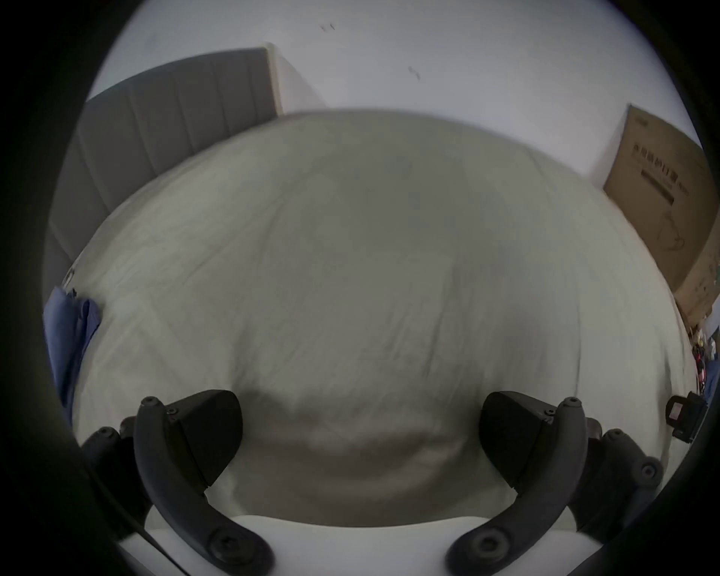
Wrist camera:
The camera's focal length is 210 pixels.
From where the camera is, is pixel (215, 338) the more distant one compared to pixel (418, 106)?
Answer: no
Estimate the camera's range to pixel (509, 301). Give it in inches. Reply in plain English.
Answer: 3.4 in from the camera.
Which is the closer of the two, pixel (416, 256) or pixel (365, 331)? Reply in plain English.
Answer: It looks like pixel (365, 331) is nearer.
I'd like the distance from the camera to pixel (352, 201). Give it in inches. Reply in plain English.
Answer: It's 5.2 in away.
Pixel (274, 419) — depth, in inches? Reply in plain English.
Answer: Approximately 2.4 in.
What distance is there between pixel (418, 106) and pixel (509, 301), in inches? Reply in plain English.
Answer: Close to 21.9 in.
